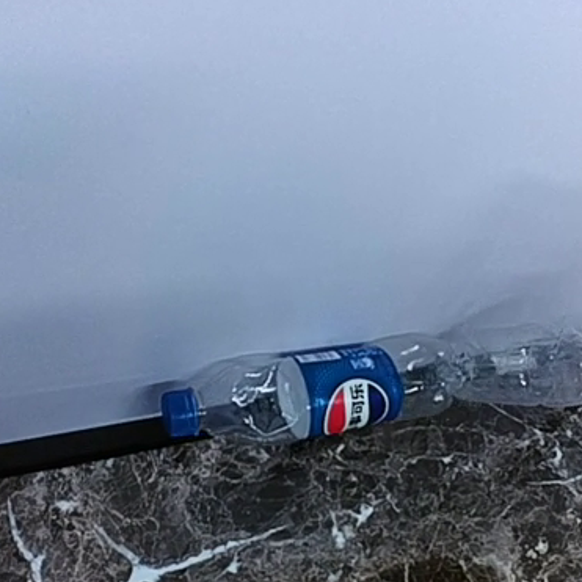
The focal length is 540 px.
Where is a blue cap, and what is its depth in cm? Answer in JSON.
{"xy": [182, 411], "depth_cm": 34.0}
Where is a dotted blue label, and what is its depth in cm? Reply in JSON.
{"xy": [353, 380], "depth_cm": 38.5}
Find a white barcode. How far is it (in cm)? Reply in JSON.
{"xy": [308, 356], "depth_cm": 38.8}
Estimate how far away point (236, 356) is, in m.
0.376
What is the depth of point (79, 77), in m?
0.178
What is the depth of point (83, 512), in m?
0.304
